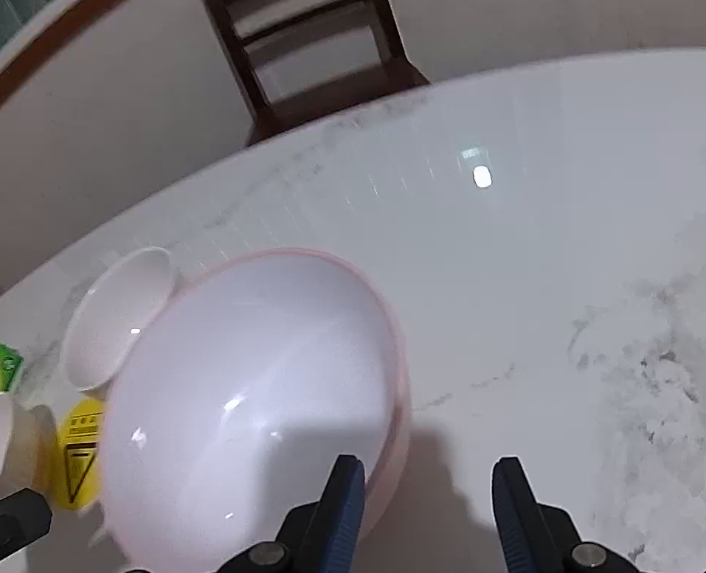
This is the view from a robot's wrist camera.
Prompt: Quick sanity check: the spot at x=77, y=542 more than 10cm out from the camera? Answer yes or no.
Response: Yes.

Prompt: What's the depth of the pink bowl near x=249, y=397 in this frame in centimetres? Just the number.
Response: 23.9

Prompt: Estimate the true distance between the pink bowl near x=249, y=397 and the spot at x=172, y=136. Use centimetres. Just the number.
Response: 98.1

